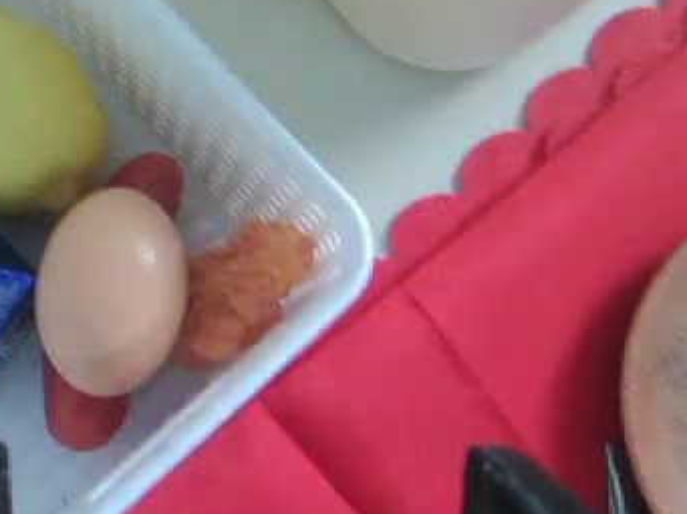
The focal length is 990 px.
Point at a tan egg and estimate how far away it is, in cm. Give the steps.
Location: (113, 267)
Edges: (111, 188), (111, 396)
Size in the image = 396 - 188 = 208 px
Real size ≈ 5.6 cm
Distance from the camera = focal length · real size / size in the image = 990 · 5.6 / 208 = 26.7 cm
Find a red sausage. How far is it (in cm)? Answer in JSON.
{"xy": [83, 422], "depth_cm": 29.3}
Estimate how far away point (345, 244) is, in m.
0.252
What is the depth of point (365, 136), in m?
0.344
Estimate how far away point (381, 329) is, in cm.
32.2
